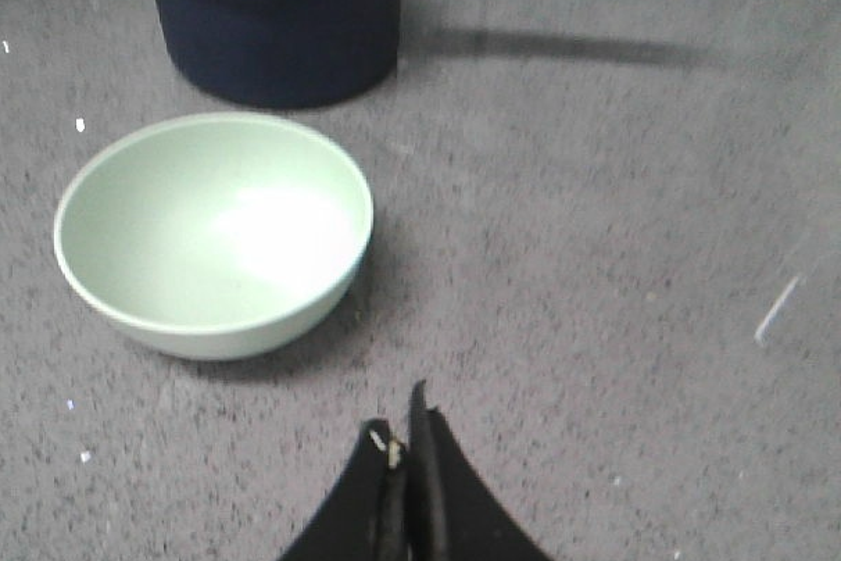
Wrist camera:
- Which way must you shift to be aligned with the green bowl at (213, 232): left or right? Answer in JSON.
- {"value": "left"}
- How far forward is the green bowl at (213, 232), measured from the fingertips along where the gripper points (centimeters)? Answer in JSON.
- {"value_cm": 24.9}
